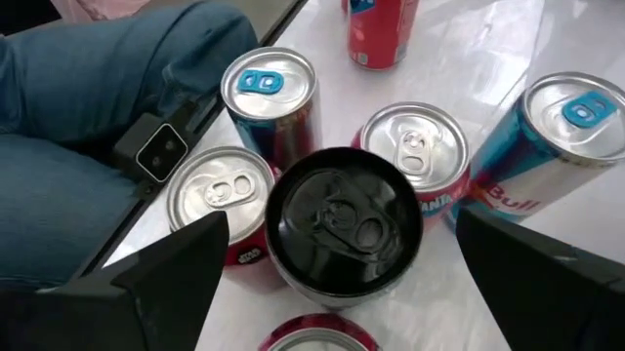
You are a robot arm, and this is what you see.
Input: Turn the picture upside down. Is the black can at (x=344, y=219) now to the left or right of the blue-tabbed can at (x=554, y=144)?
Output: right
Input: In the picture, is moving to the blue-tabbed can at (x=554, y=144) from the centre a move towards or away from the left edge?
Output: away from
